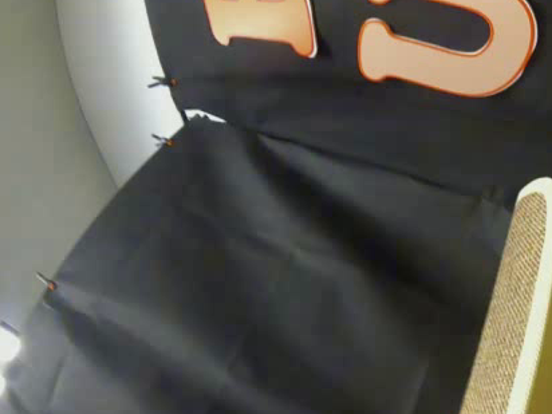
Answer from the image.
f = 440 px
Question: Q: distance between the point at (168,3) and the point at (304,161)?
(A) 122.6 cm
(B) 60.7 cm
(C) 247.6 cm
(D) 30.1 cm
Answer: B

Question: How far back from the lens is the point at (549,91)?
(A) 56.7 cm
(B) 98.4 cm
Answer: A

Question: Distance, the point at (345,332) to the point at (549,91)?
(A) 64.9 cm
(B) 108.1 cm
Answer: A

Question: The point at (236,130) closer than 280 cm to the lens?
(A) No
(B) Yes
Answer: B

